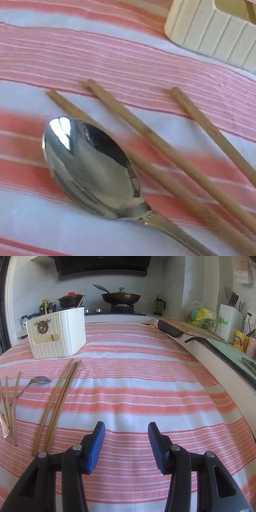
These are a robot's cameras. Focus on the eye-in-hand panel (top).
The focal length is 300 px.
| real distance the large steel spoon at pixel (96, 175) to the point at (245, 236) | 9cm. |
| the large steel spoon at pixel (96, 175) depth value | 15cm. |
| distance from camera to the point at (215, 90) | 24cm. |
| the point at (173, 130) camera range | 20cm. |
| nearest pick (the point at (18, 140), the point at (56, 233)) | The point at (56, 233). |
